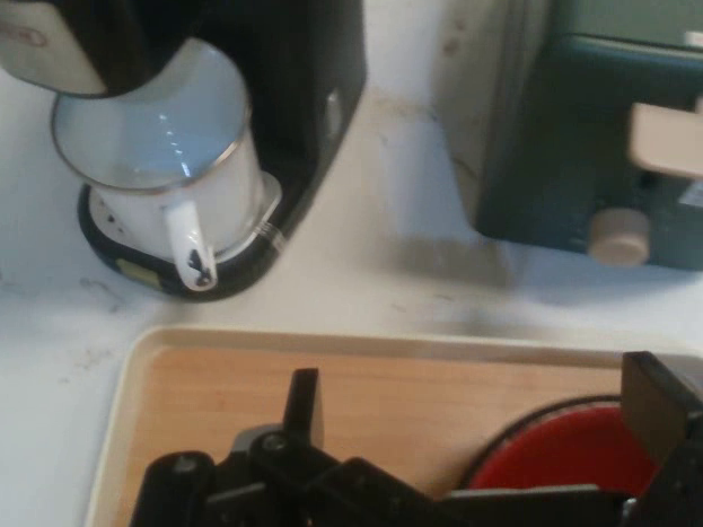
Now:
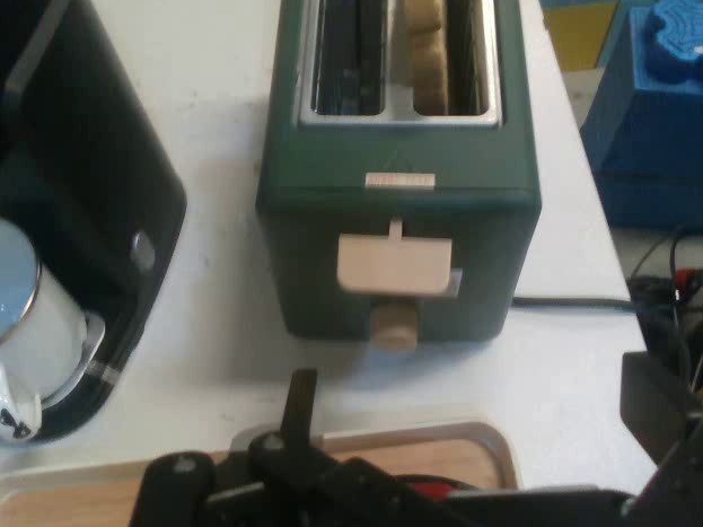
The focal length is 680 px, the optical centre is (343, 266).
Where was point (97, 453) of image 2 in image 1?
[257, 321]
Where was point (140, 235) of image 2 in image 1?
[334, 96]
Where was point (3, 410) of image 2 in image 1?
[194, 251]
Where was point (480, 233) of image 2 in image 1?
out of view
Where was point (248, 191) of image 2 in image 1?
[434, 72]
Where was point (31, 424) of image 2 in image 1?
[212, 274]
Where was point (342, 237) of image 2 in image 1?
[638, 106]
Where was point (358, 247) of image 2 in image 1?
[656, 120]
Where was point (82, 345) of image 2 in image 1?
[258, 206]
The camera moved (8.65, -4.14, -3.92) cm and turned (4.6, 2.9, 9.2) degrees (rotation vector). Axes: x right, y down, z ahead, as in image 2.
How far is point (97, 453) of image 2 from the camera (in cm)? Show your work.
Match in image 1: (257, 321)
Lens distortion: small
With the camera's turn undone = (257, 321) rotated by (-4.6, -2.9, -9.2) degrees = (235, 393)
Parallax in x = 235 − 97 = 138 px
Pixels from centre = 235 − 343 = -108 px
Depth = (focal length × move right − pixels from centre × move ahead) / parallax = (680 × 8.65 − (-108) × (-3.92)) / 138 = (5882 − 423.36) / 138 = 5458.64 / 138 = 39.6 cm
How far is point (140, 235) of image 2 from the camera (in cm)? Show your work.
Match in image 1: (334, 96)
Lens distortion: small
With the camera's turn undone = (334, 96) rotated by (-4.6, -2.9, -9.2) degrees = (278, 159)
Parallax in x = 278 − 140 = 138 px
Pixels from centre = 278 − 343 = -65 px
Depth = (focal length × move right − pixels from centre × move ahead) / parallax = (680 × 8.65 − (-65) × (-3.92)) / 138 = (5882 − 254.8) / 138 = 5627.2 / 138 = 40.8 cm
